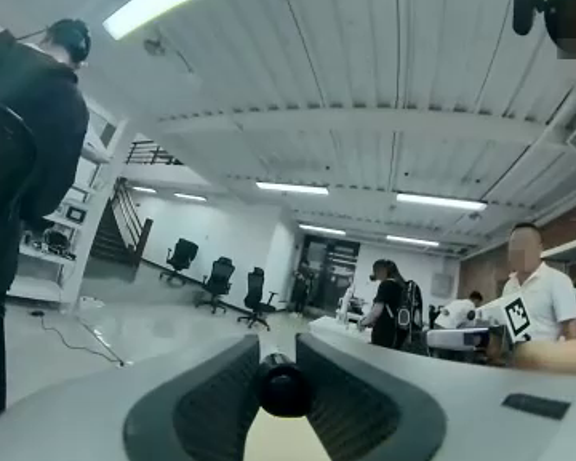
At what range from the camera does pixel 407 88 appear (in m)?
1.789

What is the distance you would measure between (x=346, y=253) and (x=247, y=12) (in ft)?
16.843

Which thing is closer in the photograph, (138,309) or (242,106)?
(242,106)

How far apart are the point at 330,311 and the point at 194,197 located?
4.303 m

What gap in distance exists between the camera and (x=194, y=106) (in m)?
2.692

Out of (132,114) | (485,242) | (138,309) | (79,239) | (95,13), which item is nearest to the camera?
(95,13)

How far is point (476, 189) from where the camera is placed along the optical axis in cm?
309.5

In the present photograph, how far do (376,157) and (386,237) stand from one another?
2904 mm

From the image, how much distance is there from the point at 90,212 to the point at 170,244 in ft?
10.925

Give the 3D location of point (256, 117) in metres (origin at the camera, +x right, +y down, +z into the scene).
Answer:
(-0.355, -1.316, 2.617)

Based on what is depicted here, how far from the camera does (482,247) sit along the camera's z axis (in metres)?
4.847

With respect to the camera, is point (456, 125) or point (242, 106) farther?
point (242, 106)

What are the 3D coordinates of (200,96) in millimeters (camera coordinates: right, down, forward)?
(-1020, -1575, 2491)

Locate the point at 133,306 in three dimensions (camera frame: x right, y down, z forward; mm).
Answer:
(-2433, 1254, 3365)

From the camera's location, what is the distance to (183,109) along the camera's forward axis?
9.191 ft

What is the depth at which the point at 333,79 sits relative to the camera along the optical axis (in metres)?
1.900

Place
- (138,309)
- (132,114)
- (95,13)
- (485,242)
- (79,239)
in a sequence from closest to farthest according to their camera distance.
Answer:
(95,13) < (79,239) < (132,114) < (138,309) < (485,242)

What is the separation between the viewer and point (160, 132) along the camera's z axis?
126.27 inches

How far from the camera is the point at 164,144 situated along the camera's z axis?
3438 mm

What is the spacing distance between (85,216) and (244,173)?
295.4 cm

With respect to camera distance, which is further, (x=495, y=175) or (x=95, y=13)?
(x=495, y=175)

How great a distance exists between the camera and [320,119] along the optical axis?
2382 millimetres

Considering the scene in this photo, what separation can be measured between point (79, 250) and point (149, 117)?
2119 mm
